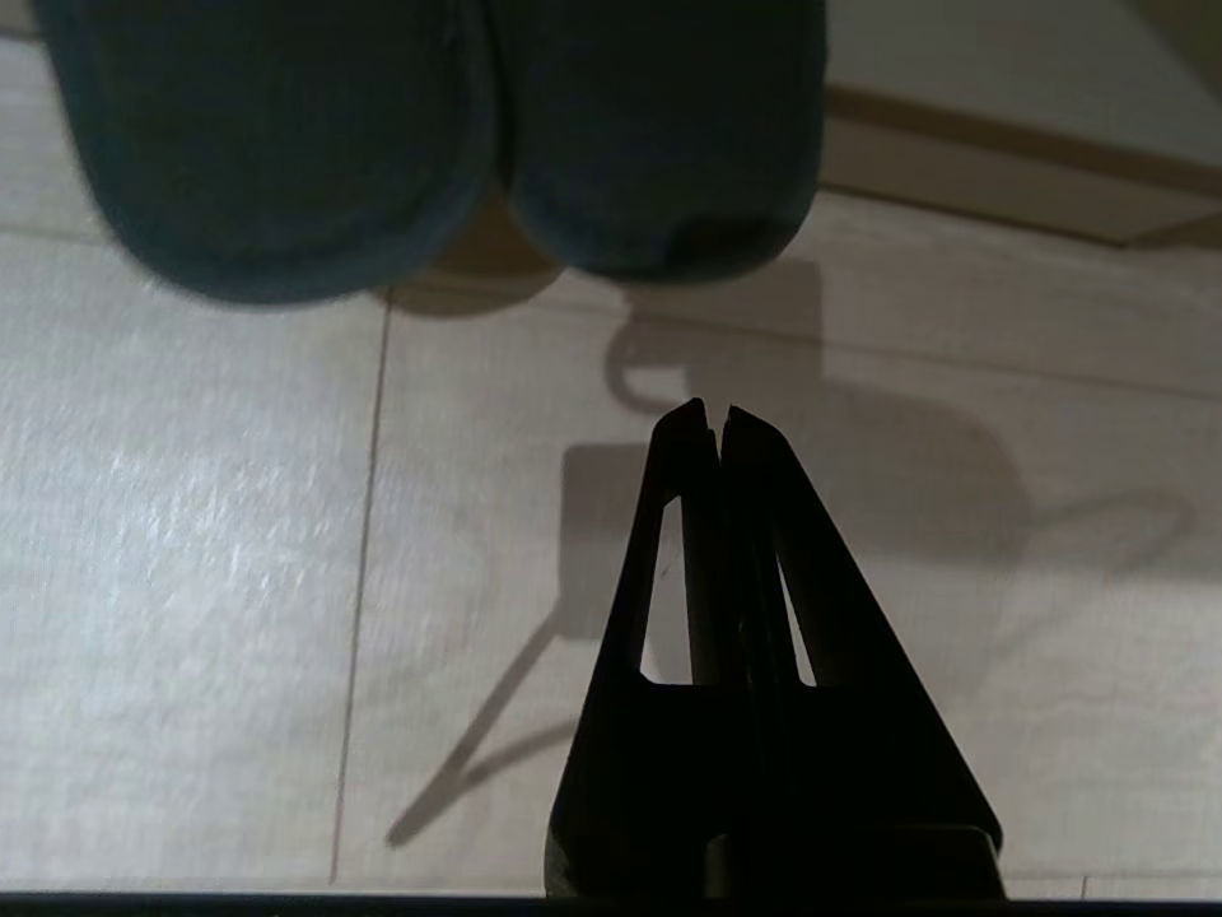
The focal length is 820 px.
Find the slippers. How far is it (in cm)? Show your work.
Location: (344, 140)
Edge pixels: (78, 151), (494, 151)
Size in the image = 494 - 78 = 416 px
True size ~ 7.3 cm
Distance from the camera = focal length * true size / size in the image = 820 * 7.3 / 416 = 14.4 cm
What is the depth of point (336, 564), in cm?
24.6
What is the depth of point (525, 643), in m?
0.259
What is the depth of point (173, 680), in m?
0.239
